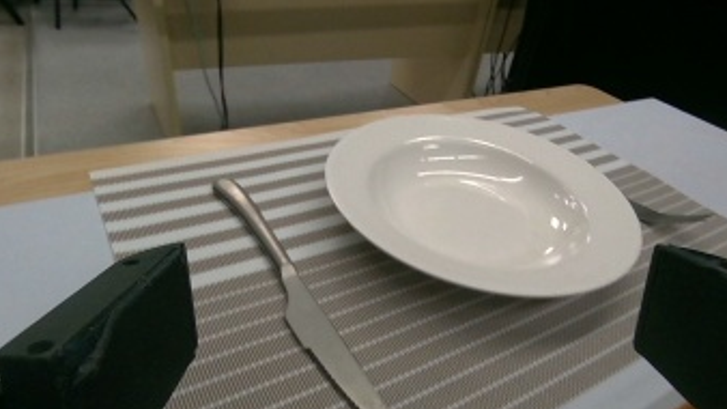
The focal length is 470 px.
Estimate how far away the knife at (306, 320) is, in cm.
26.7
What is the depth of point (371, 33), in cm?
161.3
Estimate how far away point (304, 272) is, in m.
0.287
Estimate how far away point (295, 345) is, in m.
0.244
